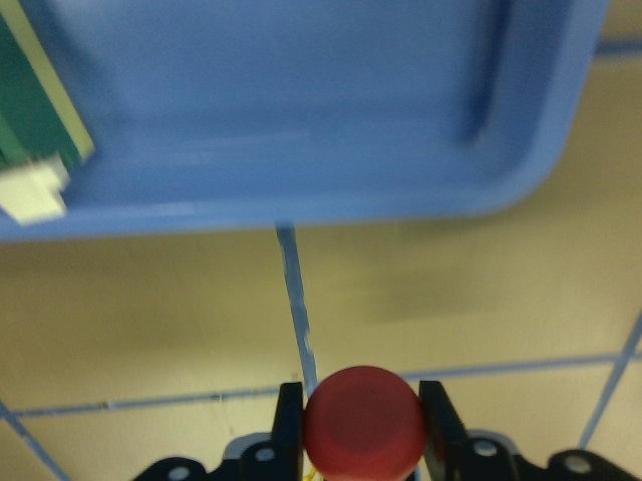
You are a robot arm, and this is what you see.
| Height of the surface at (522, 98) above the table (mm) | 22 |
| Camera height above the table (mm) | 214 |
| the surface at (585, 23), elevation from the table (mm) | 36 |
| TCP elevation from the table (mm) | 122 |
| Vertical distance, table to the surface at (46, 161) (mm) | 37 |
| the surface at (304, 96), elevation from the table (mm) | 0 |
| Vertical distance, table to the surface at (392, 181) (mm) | 23 |
